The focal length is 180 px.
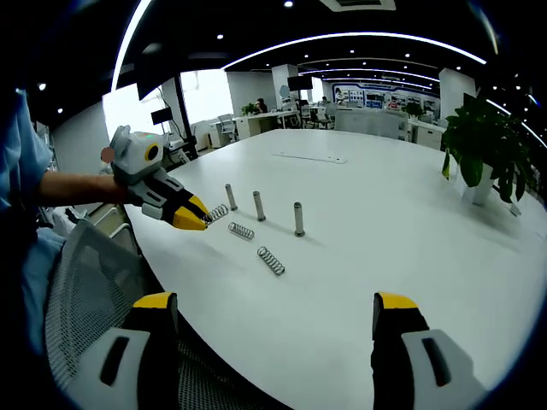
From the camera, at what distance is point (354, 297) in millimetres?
185

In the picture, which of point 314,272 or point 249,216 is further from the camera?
point 249,216

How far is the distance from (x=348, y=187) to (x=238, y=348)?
0.392m

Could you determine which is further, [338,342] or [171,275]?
[171,275]

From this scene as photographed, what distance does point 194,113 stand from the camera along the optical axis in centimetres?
389.1

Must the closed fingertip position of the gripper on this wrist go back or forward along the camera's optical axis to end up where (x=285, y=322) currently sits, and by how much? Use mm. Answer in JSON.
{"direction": "forward", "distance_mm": 49}

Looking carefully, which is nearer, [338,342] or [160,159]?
[338,342]

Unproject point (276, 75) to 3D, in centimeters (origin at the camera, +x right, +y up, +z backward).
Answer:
(-0.8, 428.8, -450.0)

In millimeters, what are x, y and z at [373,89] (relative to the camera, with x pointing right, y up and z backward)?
(3418, 4351, -4627)

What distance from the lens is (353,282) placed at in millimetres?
203

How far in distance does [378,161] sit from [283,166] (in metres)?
0.333

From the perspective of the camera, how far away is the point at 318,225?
1.016 ft

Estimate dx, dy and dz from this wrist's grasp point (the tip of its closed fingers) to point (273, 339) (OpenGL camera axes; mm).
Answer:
(-8, -75, -32)

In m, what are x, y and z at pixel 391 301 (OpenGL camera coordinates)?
(0.067, -0.052, -0.080)

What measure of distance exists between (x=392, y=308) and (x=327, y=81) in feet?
23.989

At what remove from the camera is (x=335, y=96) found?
208.45 inches

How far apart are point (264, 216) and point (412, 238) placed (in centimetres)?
27.6

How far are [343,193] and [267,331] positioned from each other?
32.5 cm

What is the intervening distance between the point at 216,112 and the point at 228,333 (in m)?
5.356

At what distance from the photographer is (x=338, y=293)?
0.638 feet

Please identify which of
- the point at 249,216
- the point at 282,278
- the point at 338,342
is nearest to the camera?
the point at 338,342

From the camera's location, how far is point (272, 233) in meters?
0.307

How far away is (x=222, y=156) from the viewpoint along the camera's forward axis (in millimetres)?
810

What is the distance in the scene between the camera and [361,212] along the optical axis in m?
0.323

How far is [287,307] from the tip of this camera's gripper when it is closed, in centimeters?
8.2

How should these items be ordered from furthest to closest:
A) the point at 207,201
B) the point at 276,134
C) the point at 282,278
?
the point at 276,134, the point at 207,201, the point at 282,278

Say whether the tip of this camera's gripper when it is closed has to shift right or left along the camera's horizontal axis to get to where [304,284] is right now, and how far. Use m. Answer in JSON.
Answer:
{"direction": "right", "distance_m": 0.031}
